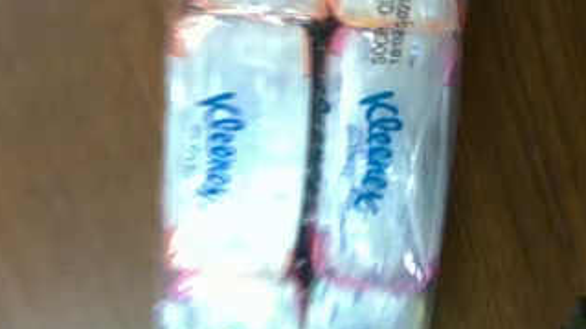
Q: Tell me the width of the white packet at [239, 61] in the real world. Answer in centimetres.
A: About 3.0 cm.
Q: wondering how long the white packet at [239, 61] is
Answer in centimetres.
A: About 5.3 cm.
